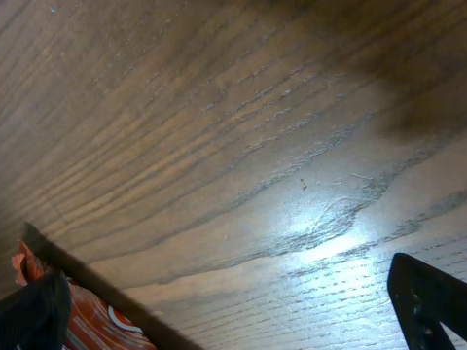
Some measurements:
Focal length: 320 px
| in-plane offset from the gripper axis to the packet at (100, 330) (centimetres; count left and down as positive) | (+8.2, +11.4) |
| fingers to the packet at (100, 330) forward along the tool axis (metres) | 0.077 |
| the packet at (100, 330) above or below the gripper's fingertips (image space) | below |
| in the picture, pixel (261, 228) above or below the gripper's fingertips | above |
